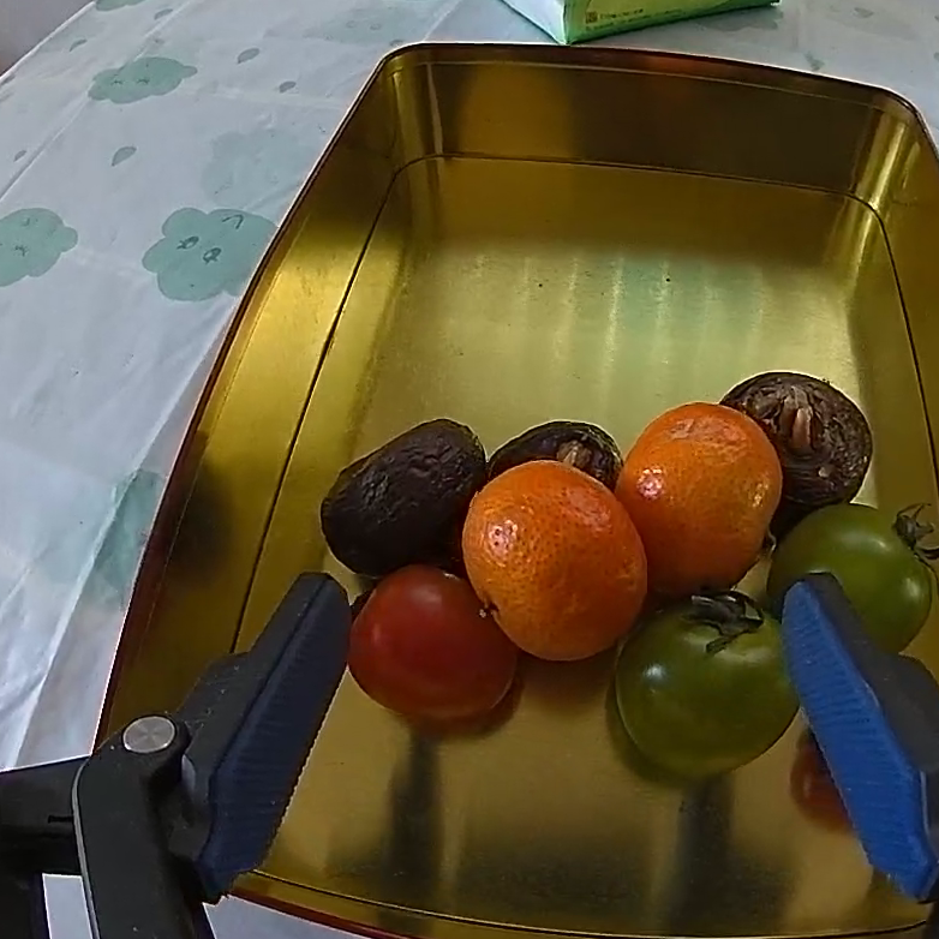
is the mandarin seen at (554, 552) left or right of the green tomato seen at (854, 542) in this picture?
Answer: Left.
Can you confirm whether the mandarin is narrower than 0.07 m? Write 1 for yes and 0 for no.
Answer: 1
